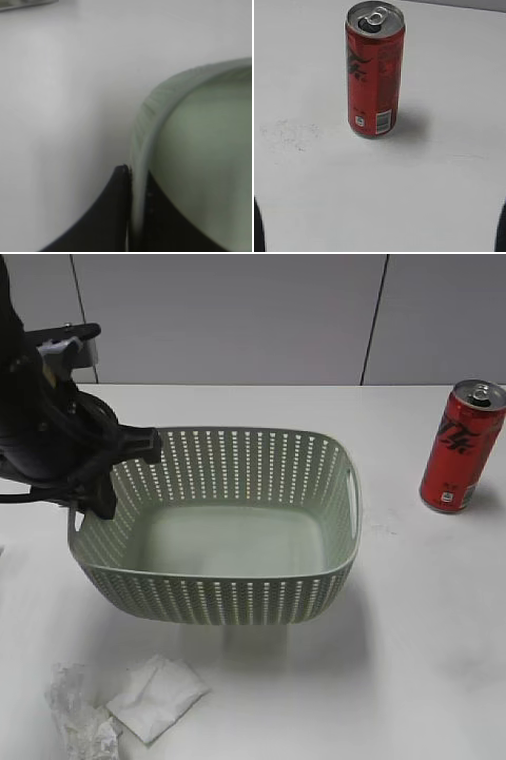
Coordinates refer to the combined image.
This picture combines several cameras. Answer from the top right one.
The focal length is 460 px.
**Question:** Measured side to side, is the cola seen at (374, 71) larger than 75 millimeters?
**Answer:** nope

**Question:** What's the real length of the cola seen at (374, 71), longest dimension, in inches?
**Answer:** Around 5.7 inches long.

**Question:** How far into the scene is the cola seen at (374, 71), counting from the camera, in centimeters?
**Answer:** Roughly 42.3 centimeters.

